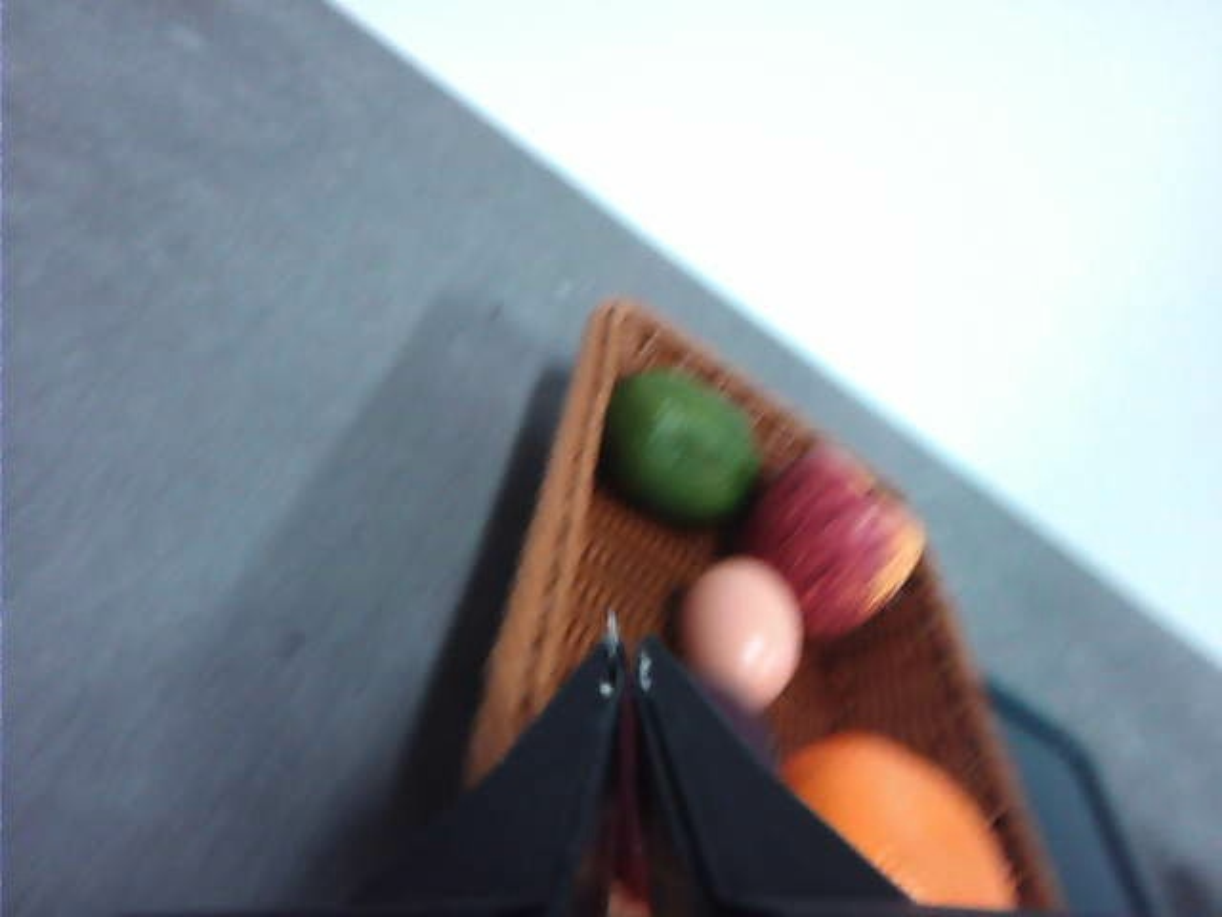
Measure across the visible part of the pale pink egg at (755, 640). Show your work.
True size ≈ 4.6 cm
Opposite edges: (697, 582), (791, 676)
Size in pixels = √((791 − 697)² + (676 − 582)²) = 133 px
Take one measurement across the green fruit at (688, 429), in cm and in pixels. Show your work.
True size ≈ 6.0 cm
Opposite edges: (645, 510), (713, 385)
Size in pixels = √((713 − 645)² + (510 − 385)²) = 142 px
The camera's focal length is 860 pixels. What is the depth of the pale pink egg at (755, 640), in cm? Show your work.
Distance from the camera = focal length × true size ÷ size in pixels = 860 × 4.6 ÷ 133 = 29.7 cm
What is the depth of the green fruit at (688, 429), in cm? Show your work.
Distance from the camera = focal length × true size ÷ size in pixels = 860 × 6.0 ÷ 142 = 36.3 cm
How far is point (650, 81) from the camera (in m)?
0.658
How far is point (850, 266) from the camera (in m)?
0.727
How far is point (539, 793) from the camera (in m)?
0.085
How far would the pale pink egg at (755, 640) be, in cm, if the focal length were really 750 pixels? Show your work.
Distance from the camera = focal length × true size ÷ size in pixels = 750 × 4.6 ÷ 133 = 25.9 cm
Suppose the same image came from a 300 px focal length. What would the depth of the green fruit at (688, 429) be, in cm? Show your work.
Distance from the camera = focal length × true size ÷ size in pixels = 300 × 6.0 ÷ 142 = 12.7 cm
